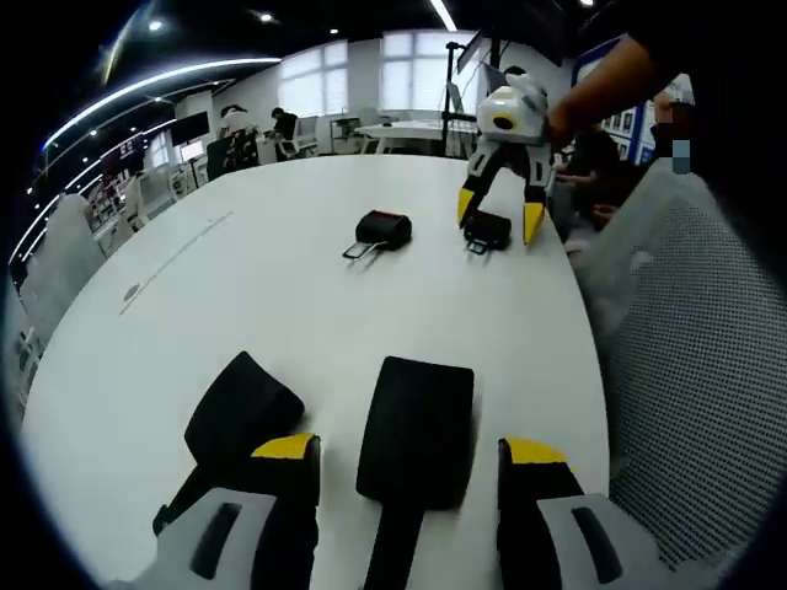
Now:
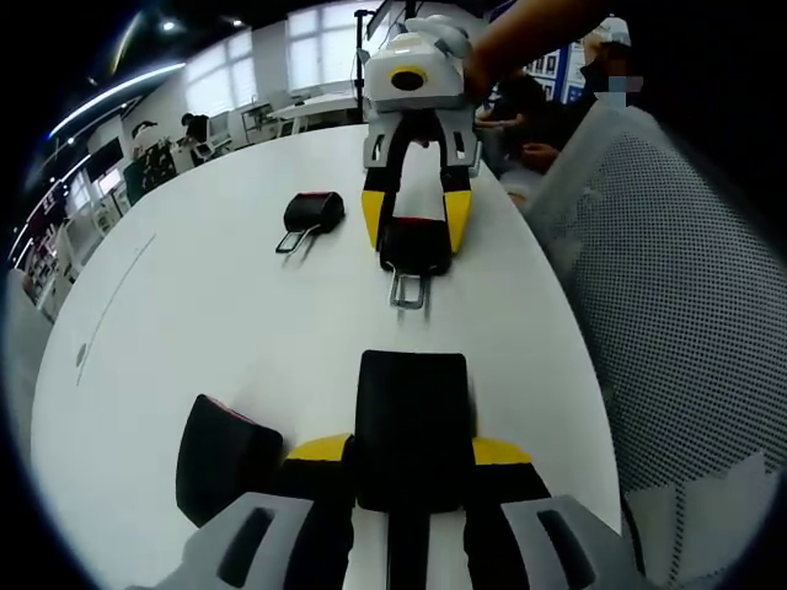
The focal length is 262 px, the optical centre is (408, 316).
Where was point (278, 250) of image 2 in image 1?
[345, 254]
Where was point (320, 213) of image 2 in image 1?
[389, 232]
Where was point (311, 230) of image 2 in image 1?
[378, 245]
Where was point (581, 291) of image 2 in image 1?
[613, 349]
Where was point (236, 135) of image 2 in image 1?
[322, 141]
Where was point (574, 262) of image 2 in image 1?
[613, 320]
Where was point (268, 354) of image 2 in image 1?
[314, 339]
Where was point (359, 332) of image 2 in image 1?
[399, 340]
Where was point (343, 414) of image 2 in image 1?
[365, 404]
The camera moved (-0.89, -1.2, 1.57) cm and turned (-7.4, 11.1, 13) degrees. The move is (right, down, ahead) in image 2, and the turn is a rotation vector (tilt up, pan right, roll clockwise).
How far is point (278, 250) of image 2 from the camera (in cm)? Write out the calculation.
Same point in image 1: (345, 254)
Lens distortion: too large to triangulate
Depth ≈ 19.9 cm
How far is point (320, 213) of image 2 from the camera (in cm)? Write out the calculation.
Same point in image 1: (389, 232)
Lens distortion: too large to triangulate
Depth ≈ 21.2 cm
